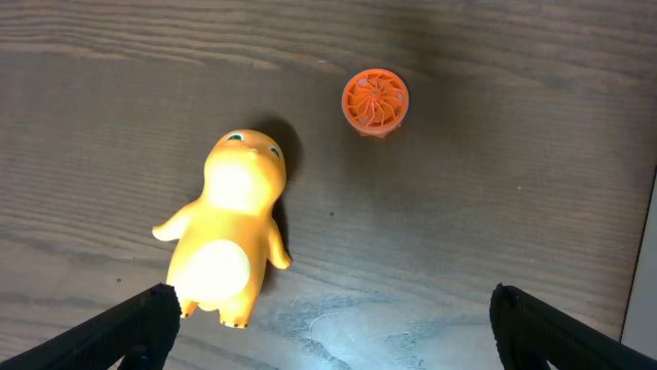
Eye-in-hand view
Q: How far are the fingers' ends from the yellow toy?
(A) 21cm (B) 11cm (C) 15cm
A: (C)
